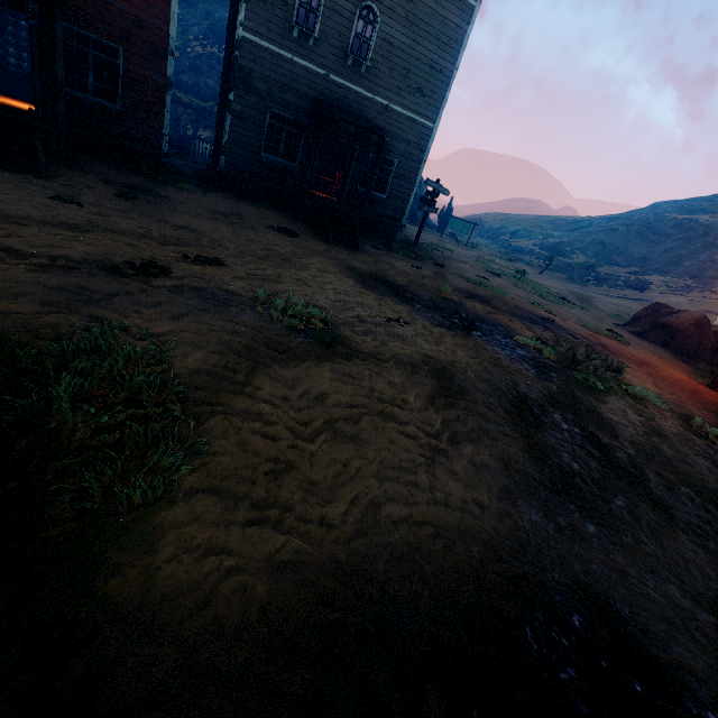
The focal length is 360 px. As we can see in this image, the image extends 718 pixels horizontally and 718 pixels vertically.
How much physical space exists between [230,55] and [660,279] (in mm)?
39743

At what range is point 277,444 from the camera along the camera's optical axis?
9.55ft

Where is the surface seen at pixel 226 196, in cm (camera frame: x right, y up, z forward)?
(-456, 556, 1232)

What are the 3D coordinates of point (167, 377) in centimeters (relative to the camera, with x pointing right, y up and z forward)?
(-171, -17, 321)

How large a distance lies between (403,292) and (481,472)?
6228 millimetres

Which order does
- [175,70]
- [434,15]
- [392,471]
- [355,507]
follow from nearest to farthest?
[355,507] < [392,471] < [434,15] < [175,70]

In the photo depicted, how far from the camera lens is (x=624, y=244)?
43.8 meters

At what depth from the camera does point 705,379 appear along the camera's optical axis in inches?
441

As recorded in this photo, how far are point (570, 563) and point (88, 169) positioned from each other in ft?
41.4

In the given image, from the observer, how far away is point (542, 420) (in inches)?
193

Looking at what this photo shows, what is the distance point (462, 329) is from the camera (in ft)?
25.0

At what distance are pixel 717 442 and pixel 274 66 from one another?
15.8 meters

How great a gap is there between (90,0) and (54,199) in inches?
275

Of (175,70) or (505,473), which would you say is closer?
(505,473)

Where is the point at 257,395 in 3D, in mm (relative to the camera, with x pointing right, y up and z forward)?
(-964, -346, 3410)

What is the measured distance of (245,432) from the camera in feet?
9.55

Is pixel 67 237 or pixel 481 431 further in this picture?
pixel 67 237

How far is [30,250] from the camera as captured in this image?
14.6 feet

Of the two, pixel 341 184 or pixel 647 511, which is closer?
pixel 647 511

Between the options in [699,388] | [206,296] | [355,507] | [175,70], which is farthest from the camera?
[175,70]

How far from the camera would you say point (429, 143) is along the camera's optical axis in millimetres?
15219

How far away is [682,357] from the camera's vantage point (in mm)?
14547

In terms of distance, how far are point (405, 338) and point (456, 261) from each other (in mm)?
14461
